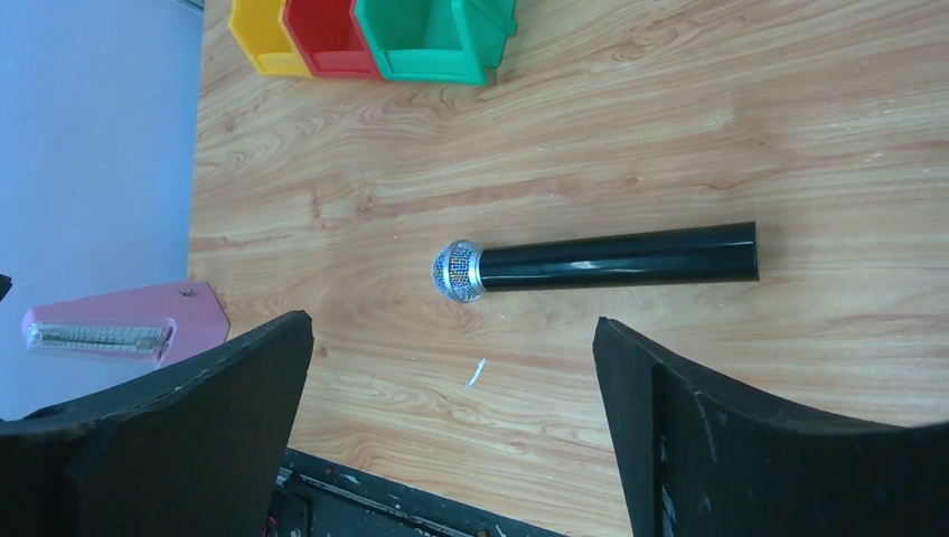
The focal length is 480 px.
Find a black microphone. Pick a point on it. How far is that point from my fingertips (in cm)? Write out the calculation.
Where the fingertips would meet: at (450, 324), depth ≈ 14.9 cm
Black microphone: at (699, 254), depth ≈ 28.3 cm
Ahead = object depth − fingertip depth = 28.3 − 14.9 = 13.4 cm
Right of the fingertips ≈ 14.2 cm
Down from the fingertips ≈ -2.5 cm
Straight-line distance = √(ahead² + right² + down²) = √(13.4² + 14.2² + (-2.5)²) = 19.7 cm
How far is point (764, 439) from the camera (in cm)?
6.3
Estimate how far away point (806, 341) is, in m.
0.277
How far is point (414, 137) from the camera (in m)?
0.476
